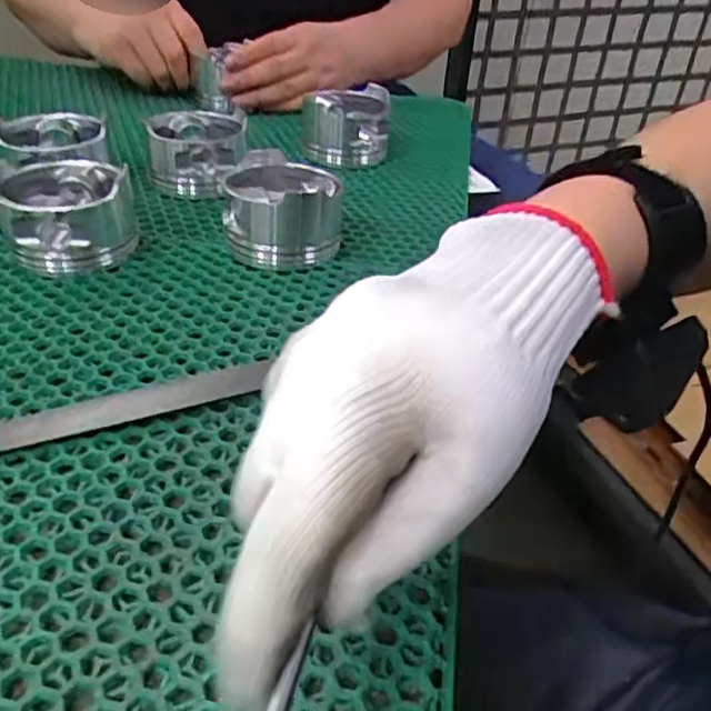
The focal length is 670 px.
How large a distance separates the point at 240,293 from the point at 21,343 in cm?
12.2

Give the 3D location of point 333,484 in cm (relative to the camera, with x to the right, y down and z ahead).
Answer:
(-0.5, 3.1, 16.1)

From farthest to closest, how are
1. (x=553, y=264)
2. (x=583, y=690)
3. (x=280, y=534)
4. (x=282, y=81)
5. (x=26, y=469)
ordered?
1. (x=282, y=81)
2. (x=583, y=690)
3. (x=26, y=469)
4. (x=553, y=264)
5. (x=280, y=534)

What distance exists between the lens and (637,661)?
0.397 metres

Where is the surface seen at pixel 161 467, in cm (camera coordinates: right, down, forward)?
(-8.5, 4.9, 29.4)

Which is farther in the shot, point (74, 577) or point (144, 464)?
point (144, 464)

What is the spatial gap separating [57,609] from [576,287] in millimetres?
210

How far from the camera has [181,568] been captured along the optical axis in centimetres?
25.6

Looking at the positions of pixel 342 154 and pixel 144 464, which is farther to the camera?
pixel 342 154

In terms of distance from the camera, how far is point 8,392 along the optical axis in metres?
0.322

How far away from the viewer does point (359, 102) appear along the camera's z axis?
23.61 inches

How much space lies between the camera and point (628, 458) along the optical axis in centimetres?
80.6

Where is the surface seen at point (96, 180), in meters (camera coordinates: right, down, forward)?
(-0.165, -0.112, 0.428)

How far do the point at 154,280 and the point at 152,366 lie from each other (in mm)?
83

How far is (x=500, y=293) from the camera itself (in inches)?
7.64

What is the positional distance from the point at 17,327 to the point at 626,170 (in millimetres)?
310

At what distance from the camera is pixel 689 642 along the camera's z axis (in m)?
0.382

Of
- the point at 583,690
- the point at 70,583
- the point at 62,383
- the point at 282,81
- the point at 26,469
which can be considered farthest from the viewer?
the point at 282,81

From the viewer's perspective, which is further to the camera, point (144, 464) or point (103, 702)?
point (144, 464)

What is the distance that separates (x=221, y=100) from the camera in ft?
2.173

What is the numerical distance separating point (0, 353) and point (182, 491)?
13.8 centimetres

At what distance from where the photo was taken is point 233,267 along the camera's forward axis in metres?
0.426

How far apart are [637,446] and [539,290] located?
26.43 inches
